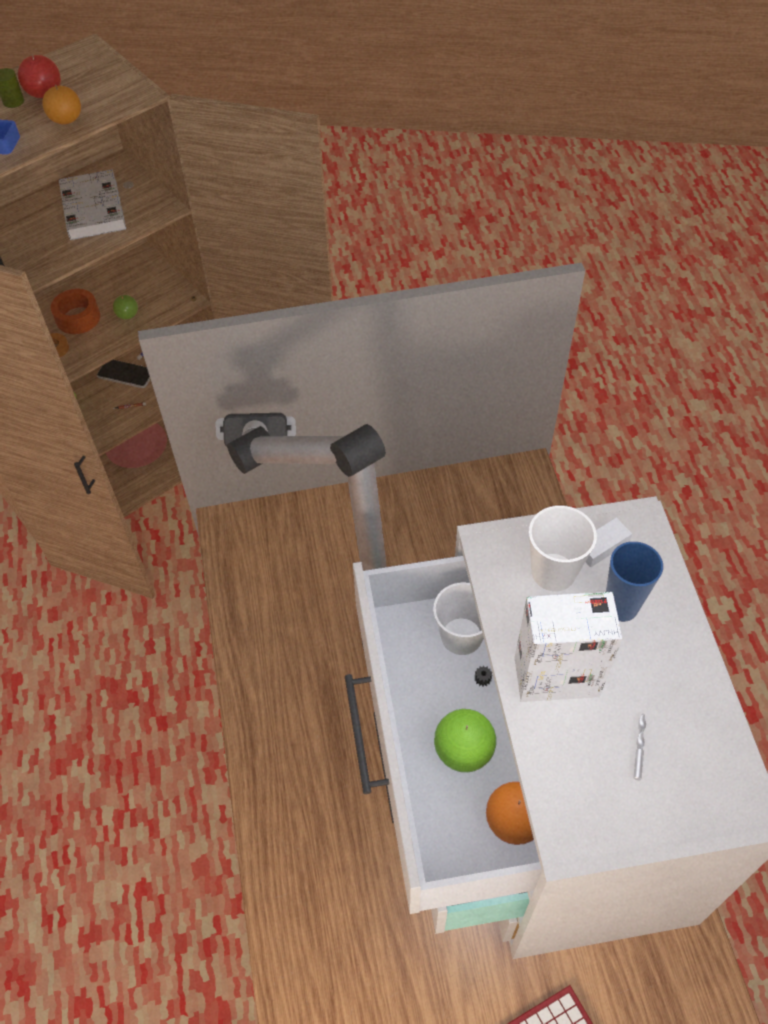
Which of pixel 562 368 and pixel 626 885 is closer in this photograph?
pixel 626 885

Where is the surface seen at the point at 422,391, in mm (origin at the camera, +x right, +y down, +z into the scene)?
(70, -219, 1852)

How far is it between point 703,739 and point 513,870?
285 millimetres

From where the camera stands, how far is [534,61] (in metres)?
3.648

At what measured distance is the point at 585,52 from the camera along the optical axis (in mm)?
3601

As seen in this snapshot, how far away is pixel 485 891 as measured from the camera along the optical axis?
1.261 m

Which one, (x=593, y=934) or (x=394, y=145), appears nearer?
(x=593, y=934)

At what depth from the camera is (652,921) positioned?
147.0 centimetres

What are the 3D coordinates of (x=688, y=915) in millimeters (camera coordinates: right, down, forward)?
(441, 585, 1479)

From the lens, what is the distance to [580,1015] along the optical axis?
57.88 inches

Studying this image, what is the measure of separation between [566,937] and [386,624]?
514mm

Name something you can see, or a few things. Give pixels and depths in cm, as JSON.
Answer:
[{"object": "cup", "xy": [561, 543], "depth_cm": 139.3}]

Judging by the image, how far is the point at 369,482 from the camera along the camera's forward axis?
1.445 m

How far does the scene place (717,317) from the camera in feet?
10.959

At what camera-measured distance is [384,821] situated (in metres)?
1.650

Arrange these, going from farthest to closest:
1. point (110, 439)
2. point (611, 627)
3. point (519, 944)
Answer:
1. point (110, 439)
2. point (519, 944)
3. point (611, 627)

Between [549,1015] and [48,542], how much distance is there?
1801mm

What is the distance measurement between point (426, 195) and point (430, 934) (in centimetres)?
280.5
